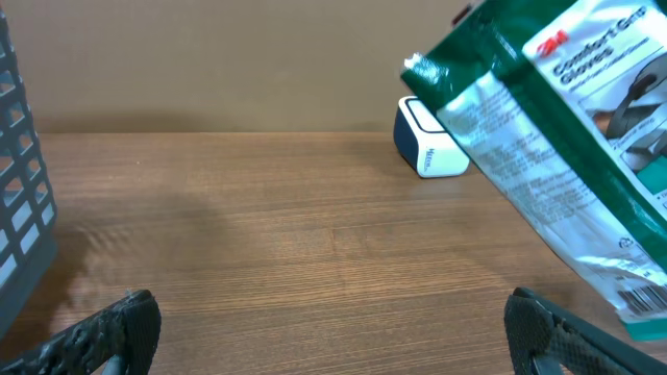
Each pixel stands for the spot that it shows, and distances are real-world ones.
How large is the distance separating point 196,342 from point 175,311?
0.037m

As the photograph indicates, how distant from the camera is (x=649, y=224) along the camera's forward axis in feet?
0.696

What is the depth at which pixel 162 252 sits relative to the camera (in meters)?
0.333

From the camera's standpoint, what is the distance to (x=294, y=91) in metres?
0.573

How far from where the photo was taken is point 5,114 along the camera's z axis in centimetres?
24.1

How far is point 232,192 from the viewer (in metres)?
0.433

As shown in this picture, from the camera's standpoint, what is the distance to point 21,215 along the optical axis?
25.5cm

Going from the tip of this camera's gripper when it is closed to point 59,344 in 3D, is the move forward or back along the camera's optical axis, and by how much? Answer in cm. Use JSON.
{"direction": "back", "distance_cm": 3.1}

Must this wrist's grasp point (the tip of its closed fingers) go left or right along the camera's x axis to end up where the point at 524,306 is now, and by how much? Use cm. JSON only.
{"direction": "right", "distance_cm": 4.9}

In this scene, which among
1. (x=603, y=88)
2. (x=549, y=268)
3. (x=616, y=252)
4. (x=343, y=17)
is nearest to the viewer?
(x=603, y=88)

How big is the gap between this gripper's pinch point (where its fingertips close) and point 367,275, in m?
0.241

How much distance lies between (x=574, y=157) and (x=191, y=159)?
0.459 metres

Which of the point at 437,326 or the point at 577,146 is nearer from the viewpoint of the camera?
the point at 577,146

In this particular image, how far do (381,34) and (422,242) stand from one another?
355mm

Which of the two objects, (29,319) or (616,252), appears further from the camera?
(29,319)

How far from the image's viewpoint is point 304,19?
516 millimetres

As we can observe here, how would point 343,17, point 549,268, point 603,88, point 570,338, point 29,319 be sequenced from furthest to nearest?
point 343,17 > point 549,268 > point 29,319 > point 603,88 > point 570,338

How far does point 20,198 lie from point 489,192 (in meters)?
0.514

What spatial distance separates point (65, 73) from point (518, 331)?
64.4 cm

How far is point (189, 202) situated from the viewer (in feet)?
1.335

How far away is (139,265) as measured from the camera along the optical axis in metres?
0.318

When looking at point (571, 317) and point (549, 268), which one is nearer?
point (571, 317)

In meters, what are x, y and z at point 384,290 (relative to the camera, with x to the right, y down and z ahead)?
(0.045, 0.094, 0.314)

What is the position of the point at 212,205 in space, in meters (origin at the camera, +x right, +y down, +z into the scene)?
(-0.148, 0.020, 0.404)

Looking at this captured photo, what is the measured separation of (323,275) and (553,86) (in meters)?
0.237

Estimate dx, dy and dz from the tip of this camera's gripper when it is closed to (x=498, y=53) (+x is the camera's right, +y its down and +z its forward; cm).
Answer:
(9.9, -11.5, 10.7)

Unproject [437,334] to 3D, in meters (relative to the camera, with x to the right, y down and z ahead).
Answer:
(0.084, 0.121, 0.278)
